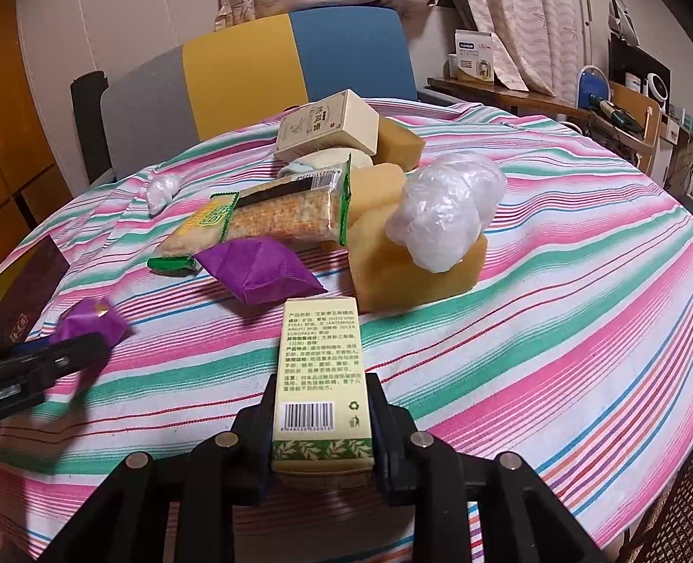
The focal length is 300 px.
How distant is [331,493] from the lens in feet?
0.296

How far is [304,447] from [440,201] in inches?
3.91

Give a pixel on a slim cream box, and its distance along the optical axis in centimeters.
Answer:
(321, 382), 9.4 centimeters

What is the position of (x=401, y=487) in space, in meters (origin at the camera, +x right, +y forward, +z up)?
(0.015, 0.061, -0.051)

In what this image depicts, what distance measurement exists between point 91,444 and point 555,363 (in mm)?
242

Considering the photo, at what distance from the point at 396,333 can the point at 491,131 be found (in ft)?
1.484

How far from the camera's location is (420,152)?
293mm

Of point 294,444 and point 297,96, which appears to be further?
point 297,96

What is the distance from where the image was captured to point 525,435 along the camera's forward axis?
0.095 meters

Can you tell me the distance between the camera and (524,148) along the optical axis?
354 millimetres

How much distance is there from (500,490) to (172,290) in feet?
0.700

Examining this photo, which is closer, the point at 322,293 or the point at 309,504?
the point at 309,504

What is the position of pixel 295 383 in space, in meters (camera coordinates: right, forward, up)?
(-0.017, 0.094, -0.033)

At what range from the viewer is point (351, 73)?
0.805 m

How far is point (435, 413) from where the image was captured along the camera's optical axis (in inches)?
4.25

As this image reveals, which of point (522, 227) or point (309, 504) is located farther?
point (522, 227)

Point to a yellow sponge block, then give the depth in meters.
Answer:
(407, 274), 0.143 meters

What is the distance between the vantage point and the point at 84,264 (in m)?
0.247

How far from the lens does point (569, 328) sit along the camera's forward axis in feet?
0.423
